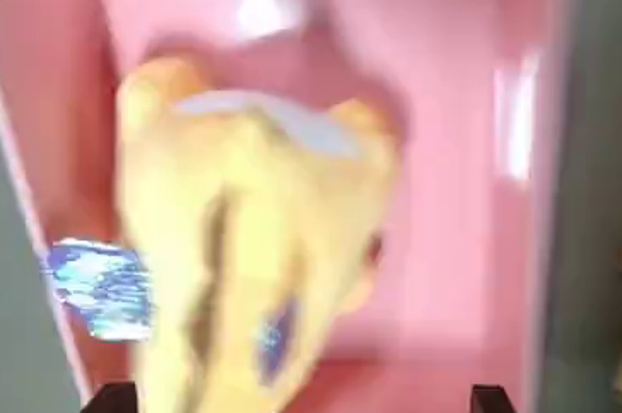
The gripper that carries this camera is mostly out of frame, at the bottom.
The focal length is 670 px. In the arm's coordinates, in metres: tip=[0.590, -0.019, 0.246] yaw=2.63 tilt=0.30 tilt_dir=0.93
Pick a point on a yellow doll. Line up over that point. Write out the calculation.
Yellow doll: pixel (255, 195)
Where the gripper would land: (346, 134)
Gap right in the picture ≈ -0.036 m
Gap up in the picture ≈ -0.008 m
Picture right, in the arm's axes = (cos(yaw), sin(yaw)) = (cos(2.63), sin(2.63)) = (-0.872, 0.490)
Picture up, in the arm's axes = (-sin(yaw), cos(yaw)) = (-0.490, -0.872)
Move = gap right × picture right + gap up × picture up = -0.036 × (-0.872, 0.490) + (-0.008) × (-0.490, -0.872) = (0.035, -0.011) m
New position = tip + move = (0.590, -0.019) + (0.035, -0.011) = (0.625, -0.030) m
Length of the move = √(0.035² + (-0.011)²) = 0.037 m
Lined up before moving (within 0.02 m)? 0.037 ≥ 0.02, so no
